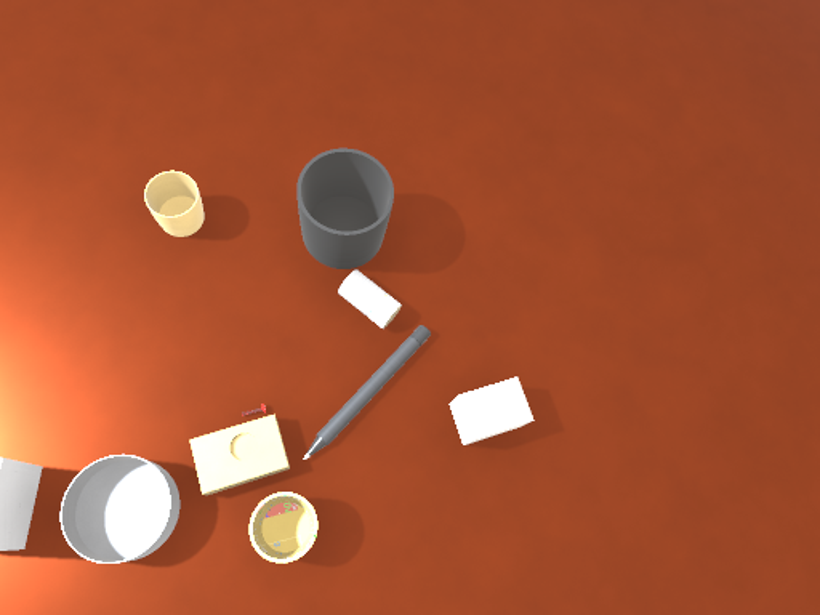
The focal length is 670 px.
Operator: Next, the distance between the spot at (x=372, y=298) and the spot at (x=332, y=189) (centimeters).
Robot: Roughly 11.1 cm
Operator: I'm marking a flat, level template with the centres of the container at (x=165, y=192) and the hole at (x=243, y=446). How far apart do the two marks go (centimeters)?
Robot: Roughly 21.3 cm
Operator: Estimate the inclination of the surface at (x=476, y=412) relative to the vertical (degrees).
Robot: Roughly 90 degrees
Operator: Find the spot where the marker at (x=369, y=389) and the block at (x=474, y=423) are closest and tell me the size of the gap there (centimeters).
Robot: Roughly 5.0 cm
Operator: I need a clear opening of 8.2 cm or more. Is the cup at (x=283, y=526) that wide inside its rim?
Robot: No
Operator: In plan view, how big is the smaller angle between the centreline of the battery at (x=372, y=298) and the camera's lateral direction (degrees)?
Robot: Roughly 38 degrees
